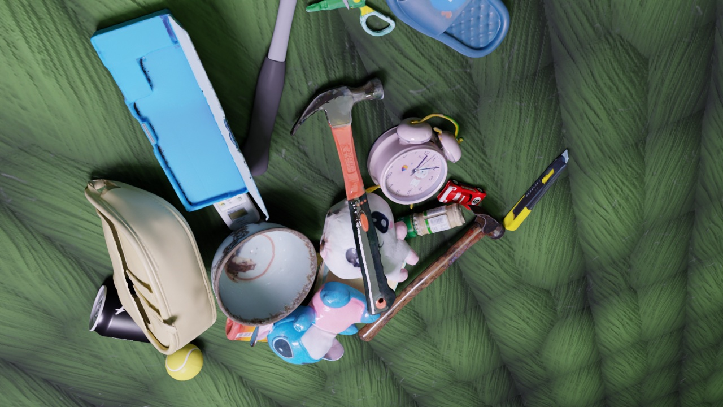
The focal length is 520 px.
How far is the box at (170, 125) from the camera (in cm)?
60.1
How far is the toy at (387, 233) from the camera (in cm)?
81.8
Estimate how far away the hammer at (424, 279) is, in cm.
93.3
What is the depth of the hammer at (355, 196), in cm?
72.6
